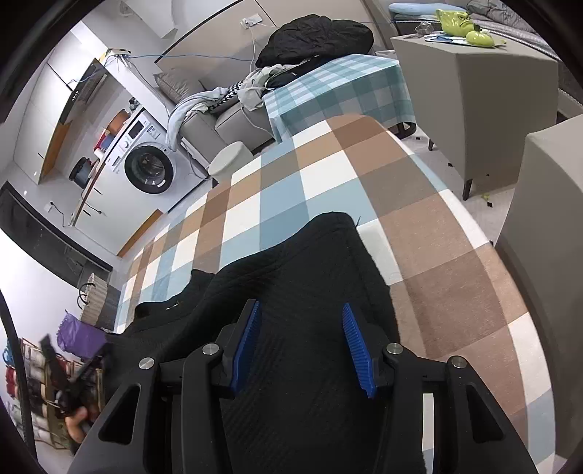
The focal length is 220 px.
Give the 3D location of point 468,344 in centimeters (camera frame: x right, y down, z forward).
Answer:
(10.9, 6.0, 10.6)

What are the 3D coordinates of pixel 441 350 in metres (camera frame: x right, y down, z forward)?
(0.091, 0.065, 0.115)

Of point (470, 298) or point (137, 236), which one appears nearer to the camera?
point (470, 298)

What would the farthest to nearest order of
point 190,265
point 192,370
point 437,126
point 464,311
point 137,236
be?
point 137,236 → point 437,126 → point 190,265 → point 464,311 → point 192,370

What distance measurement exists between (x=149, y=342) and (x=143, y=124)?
6.448 feet

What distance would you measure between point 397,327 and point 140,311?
1.252ft

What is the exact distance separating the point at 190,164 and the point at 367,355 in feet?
6.95

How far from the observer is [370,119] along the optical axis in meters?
0.28

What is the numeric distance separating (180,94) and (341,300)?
211.0 centimetres

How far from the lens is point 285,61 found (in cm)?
110.8

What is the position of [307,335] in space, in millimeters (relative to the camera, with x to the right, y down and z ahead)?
(4, 60, 151)

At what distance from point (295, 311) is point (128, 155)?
220.9 centimetres

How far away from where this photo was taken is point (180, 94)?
133.7 centimetres

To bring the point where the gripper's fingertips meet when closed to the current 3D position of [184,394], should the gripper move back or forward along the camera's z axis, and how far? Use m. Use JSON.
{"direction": "back", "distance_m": 0.078}

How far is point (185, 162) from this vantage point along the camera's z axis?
1696 mm

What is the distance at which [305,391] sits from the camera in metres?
0.13

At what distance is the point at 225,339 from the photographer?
0.277 ft

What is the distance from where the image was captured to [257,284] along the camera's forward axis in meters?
0.19

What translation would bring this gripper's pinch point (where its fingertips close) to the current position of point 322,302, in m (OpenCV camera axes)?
(0.014, 0.000, 0.030)

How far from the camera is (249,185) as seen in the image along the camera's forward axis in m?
0.33

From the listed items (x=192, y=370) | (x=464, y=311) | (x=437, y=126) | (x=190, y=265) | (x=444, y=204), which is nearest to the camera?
(x=192, y=370)

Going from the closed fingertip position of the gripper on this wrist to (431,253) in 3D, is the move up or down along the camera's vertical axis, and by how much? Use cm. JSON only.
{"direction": "up", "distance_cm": 3.6}

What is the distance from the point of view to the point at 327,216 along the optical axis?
19.3 cm

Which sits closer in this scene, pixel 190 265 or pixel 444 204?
pixel 444 204

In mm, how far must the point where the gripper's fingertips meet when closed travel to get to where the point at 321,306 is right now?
32

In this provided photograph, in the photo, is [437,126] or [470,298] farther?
[437,126]

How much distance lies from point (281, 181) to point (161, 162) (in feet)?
6.41
